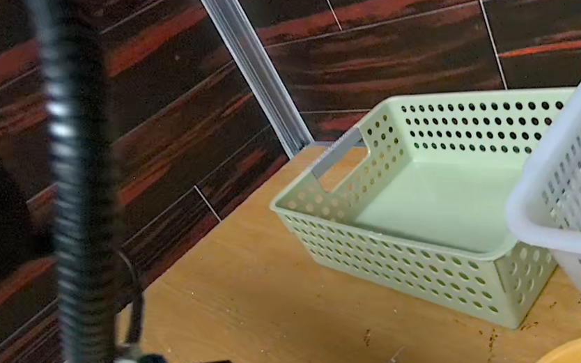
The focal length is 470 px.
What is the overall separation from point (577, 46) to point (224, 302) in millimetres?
467

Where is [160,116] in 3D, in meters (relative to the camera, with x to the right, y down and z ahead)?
(-0.181, -0.084, 0.819)

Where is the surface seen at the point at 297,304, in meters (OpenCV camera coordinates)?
(0.010, 0.122, 0.503)

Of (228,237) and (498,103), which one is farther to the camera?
(228,237)

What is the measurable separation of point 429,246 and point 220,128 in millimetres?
586

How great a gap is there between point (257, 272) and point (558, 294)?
0.372 metres

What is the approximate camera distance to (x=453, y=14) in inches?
20.32

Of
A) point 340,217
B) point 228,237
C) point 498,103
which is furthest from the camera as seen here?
point 228,237

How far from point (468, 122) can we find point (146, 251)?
54.2 cm

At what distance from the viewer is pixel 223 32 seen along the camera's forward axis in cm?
86.0

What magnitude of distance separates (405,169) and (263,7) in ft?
1.127

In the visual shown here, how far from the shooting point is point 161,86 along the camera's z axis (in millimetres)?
820

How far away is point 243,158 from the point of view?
89.2 centimetres

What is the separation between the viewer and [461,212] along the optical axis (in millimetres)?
464

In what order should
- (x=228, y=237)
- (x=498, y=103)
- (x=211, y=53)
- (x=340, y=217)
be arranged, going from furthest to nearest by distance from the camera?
(x=211, y=53) > (x=228, y=237) > (x=340, y=217) > (x=498, y=103)

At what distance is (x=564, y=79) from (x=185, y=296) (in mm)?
517

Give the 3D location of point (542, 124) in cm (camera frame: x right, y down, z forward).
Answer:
(24.6, -5.5, 42.5)

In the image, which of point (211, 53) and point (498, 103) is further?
point (211, 53)

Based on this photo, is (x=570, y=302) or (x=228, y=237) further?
(x=228, y=237)

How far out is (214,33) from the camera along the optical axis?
2.821 ft

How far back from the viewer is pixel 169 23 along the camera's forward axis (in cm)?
82.4

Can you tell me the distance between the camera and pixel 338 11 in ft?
2.150

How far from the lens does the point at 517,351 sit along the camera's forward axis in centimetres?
30.3
